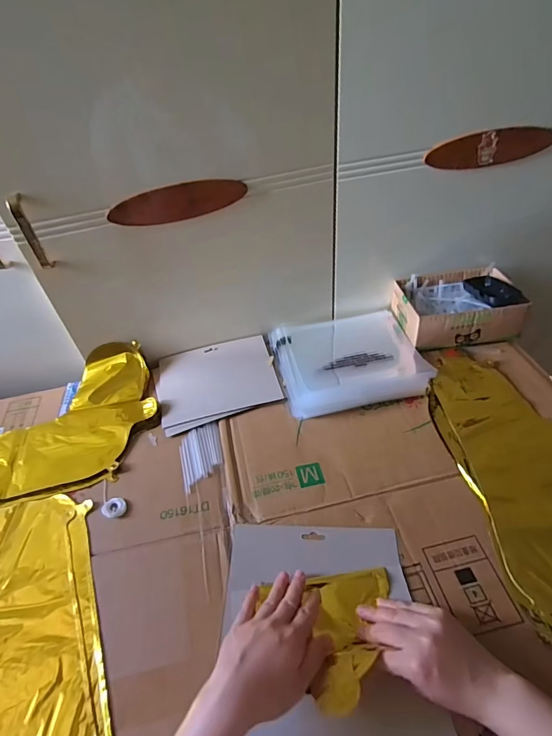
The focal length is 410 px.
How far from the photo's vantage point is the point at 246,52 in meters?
0.638

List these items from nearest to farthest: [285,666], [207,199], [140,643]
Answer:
[285,666]
[140,643]
[207,199]

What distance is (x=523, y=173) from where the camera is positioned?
712 mm

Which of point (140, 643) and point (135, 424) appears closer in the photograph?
point (140, 643)

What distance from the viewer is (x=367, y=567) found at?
18.48 inches

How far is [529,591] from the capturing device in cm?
44.2

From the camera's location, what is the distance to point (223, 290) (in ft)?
2.368

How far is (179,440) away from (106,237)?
1.069ft

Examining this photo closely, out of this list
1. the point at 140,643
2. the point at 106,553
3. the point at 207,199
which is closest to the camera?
the point at 140,643

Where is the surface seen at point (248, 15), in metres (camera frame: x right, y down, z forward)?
(-0.042, -0.528, 0.610)

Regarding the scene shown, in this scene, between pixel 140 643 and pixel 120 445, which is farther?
pixel 120 445

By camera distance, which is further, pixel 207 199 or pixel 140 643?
pixel 207 199

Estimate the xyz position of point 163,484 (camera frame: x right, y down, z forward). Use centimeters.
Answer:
(-16.0, 16.3, 56.5)

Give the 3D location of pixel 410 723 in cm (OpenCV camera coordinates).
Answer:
(12.2, 32.4, 37.4)

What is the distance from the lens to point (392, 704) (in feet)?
1.247

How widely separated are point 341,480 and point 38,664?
0.395 metres

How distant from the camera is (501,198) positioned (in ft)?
2.438

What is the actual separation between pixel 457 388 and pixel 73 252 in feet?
2.033

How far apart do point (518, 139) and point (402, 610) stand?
0.648 metres

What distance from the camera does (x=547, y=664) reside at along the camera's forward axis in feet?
1.319

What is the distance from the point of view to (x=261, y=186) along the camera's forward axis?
2.096 feet

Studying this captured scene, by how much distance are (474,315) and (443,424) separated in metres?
0.198

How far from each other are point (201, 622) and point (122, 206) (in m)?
0.534
